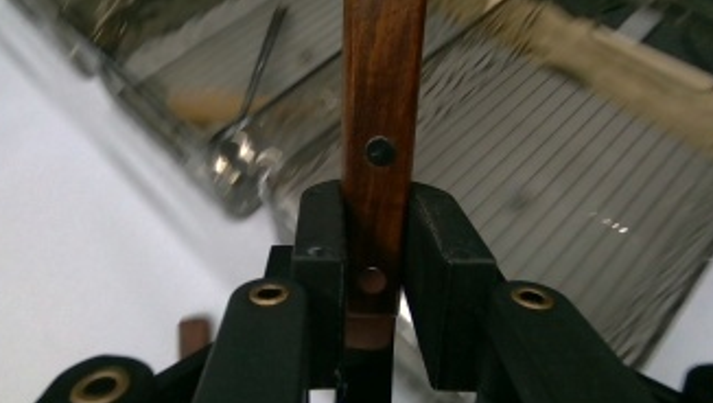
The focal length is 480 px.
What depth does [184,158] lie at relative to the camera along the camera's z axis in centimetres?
26.6

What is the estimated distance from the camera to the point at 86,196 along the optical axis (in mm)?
291

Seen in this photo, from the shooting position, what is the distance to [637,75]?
0.322m

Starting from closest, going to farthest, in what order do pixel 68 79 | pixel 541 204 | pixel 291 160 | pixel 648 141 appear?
1. pixel 291 160
2. pixel 541 204
3. pixel 648 141
4. pixel 68 79

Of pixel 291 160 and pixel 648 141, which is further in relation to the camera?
pixel 648 141

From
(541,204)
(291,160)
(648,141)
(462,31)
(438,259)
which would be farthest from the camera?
(648,141)

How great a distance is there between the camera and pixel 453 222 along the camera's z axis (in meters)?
0.083

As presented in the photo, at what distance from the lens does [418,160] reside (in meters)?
0.306

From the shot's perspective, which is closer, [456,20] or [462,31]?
[462,31]

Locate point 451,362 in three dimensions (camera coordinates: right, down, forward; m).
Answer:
(0.015, 0.025, 0.076)

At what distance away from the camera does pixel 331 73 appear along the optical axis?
25.5cm

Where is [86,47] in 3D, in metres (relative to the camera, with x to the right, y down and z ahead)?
(-0.157, -0.089, 0.261)

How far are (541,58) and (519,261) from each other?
0.169 m

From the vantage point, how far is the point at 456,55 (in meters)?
0.273

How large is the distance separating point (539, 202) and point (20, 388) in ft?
0.986

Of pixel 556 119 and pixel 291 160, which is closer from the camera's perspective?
pixel 291 160

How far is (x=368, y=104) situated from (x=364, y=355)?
4.8 centimetres

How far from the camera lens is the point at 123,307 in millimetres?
254

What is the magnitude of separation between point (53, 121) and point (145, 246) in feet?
0.441

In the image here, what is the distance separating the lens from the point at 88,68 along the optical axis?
33.7cm

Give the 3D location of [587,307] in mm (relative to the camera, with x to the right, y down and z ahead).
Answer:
(121, 56, 261)

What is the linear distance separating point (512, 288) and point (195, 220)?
24.3cm

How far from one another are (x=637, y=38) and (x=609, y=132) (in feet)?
0.201
